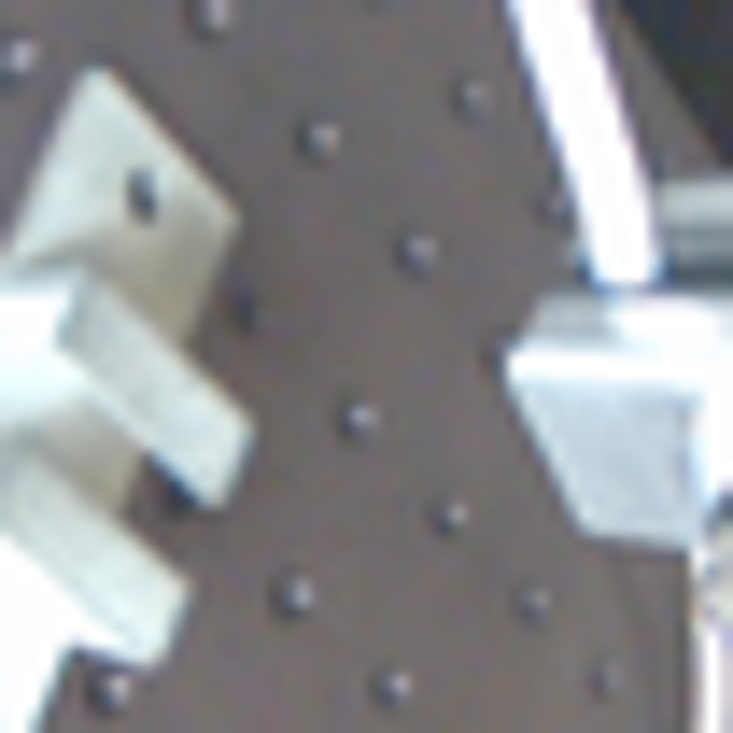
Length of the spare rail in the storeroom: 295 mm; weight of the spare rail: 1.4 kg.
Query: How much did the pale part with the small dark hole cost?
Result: The photo can't tell me that.
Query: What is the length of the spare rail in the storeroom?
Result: 295 mm
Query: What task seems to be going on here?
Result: Unclear, perhaps handling or assembling parts
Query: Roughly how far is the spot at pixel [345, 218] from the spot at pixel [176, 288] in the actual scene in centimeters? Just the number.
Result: 3.7
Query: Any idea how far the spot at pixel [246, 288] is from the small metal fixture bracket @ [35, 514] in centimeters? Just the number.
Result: 6.3
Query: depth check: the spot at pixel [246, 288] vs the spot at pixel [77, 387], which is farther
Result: spot at pixel [246, 288]
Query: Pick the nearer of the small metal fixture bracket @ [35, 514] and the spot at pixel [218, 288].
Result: small metal fixture bracket @ [35, 514]
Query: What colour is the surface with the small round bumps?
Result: Greyish brown
